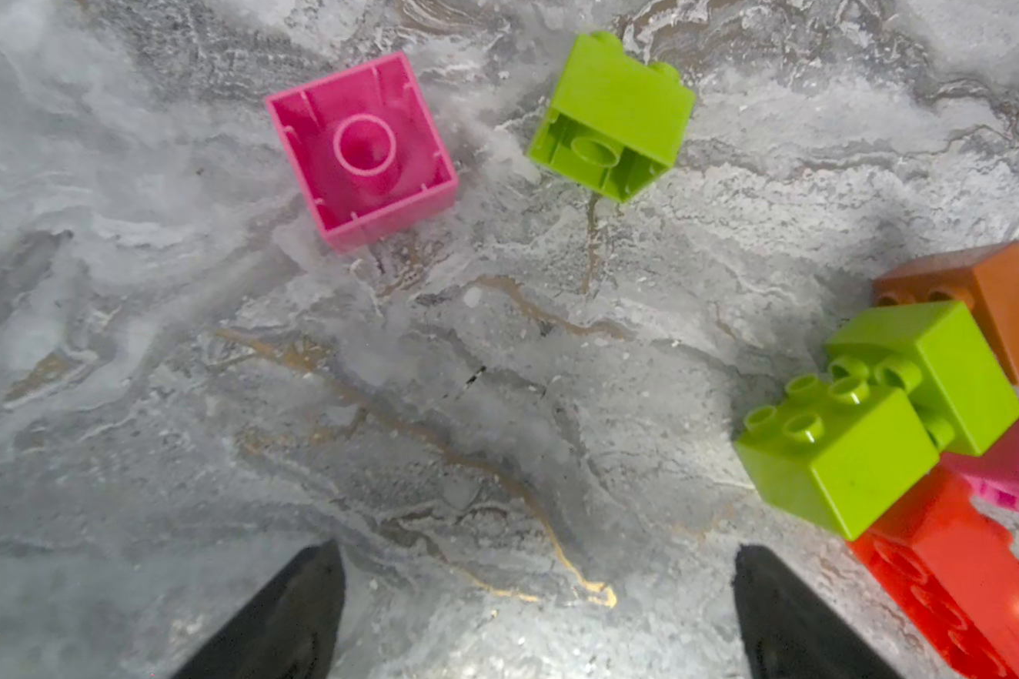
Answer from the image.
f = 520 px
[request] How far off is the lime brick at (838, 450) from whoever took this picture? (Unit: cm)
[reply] 11.9
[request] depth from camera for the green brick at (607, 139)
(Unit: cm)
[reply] 12.3
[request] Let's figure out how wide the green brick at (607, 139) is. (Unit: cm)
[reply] 3.1
